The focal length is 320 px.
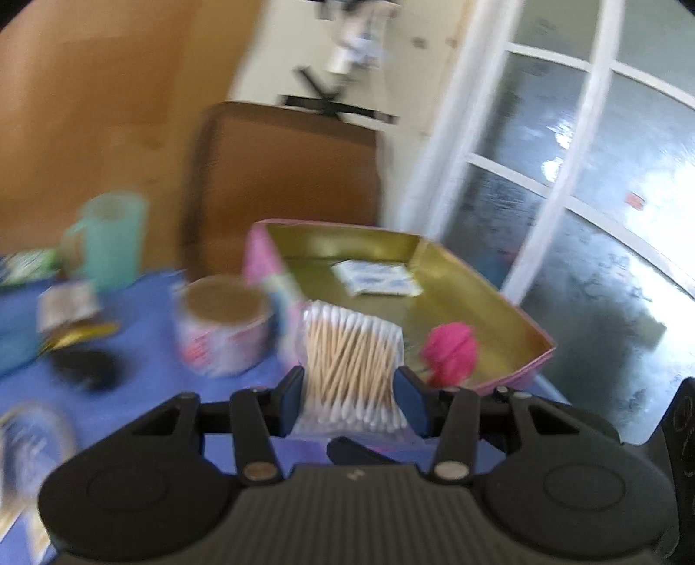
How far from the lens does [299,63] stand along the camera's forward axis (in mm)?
396

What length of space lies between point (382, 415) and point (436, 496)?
0.292 ft

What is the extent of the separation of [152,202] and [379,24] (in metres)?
0.443

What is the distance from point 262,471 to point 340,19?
57.5 cm

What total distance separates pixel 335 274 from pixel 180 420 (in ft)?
1.390

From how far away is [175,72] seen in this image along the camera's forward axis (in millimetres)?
298

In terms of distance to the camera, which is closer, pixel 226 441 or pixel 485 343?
pixel 226 441

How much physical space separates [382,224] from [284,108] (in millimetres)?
334

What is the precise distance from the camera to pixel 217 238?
1.474 ft

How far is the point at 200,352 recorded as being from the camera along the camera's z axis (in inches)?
9.91

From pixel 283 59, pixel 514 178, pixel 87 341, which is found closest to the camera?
pixel 87 341

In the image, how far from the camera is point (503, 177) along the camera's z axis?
570 mm

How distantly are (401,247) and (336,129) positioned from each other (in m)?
0.234

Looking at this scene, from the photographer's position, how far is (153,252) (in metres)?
0.418

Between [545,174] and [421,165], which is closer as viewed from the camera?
[545,174]

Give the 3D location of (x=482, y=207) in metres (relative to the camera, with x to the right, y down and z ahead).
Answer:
(0.264, -0.185, 0.620)

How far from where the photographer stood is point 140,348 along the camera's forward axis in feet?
0.854

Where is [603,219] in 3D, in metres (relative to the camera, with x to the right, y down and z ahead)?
(0.401, -0.124, 0.398)

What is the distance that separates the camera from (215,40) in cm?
30.0

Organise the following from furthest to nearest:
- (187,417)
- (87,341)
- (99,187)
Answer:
(99,187) > (87,341) > (187,417)

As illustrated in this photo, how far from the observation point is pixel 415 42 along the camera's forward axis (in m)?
0.474

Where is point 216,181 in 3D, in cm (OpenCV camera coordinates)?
(-19.7, -16.3, 40.7)
